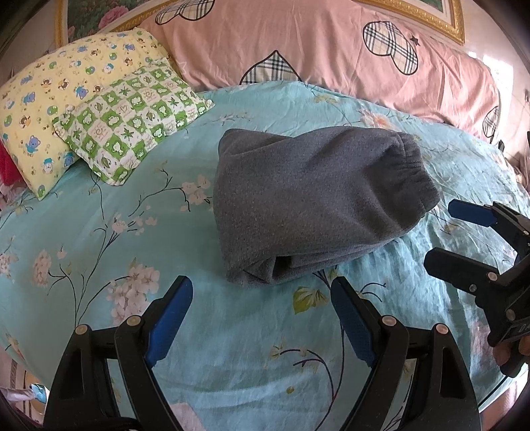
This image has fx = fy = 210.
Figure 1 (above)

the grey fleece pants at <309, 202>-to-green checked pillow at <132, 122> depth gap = 6.7 inches
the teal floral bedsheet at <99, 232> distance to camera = 8.7 inches
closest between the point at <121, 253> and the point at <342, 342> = the point at <342, 342>
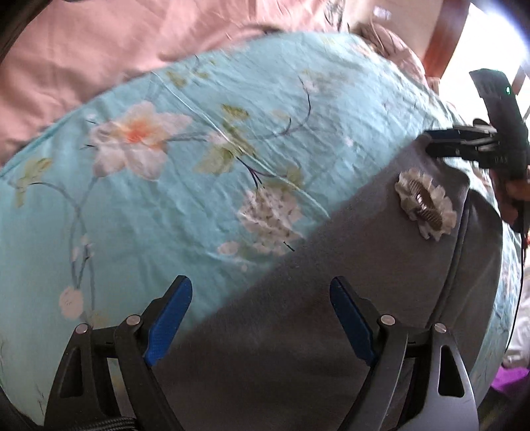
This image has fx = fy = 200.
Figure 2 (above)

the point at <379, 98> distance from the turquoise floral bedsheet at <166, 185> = 12.6 inches
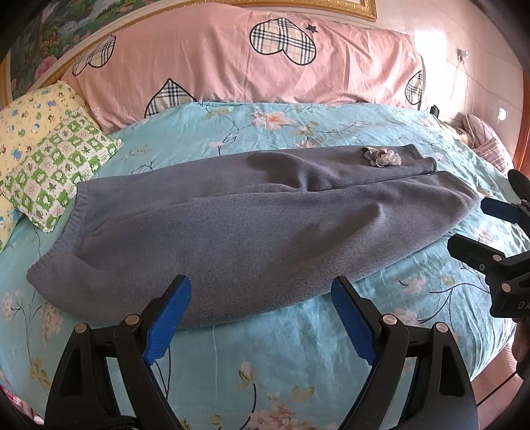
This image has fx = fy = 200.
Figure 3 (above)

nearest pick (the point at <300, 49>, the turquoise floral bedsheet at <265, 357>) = the turquoise floral bedsheet at <265, 357>
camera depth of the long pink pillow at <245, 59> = 18.4 inches
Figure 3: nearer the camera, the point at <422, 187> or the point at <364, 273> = the point at <364, 273>
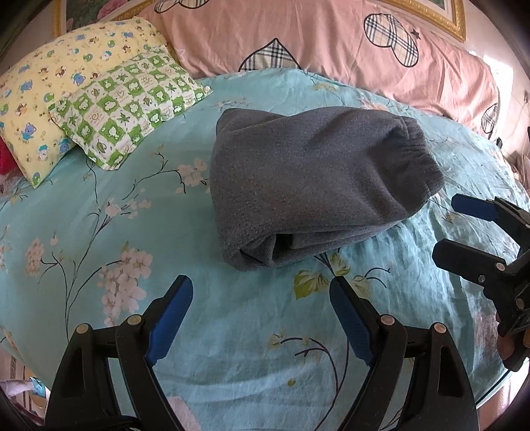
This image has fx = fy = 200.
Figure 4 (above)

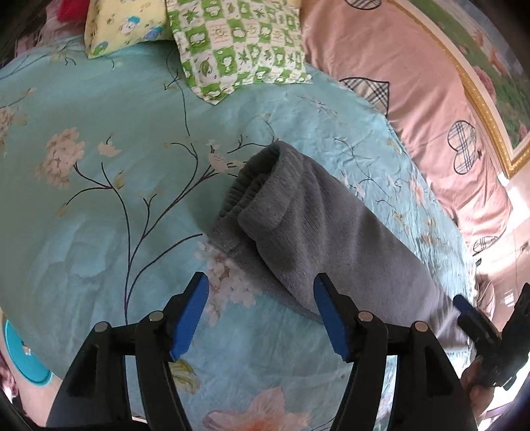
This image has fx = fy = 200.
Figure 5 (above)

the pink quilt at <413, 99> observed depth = 15.9 inches
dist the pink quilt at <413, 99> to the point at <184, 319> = 28.2 inches
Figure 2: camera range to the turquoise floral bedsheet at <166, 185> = 6.4 inches
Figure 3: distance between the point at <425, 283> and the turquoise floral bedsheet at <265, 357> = 6.6 inches
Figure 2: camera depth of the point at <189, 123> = 7.4 inches
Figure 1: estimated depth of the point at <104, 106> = 11.4 inches
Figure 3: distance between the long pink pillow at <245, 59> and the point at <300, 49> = 7.2 inches
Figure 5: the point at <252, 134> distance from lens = 10.7 inches
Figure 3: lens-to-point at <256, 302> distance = 6.7 inches
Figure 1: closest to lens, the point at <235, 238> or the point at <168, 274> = the point at <235, 238>
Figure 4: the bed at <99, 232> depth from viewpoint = 7.6 inches
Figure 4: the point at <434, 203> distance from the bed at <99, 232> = 17.9 inches
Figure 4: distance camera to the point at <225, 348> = 5.0 inches
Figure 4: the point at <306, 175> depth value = 5.9 inches
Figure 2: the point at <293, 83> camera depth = 9.0 inches
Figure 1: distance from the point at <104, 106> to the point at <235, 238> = 16.7 inches
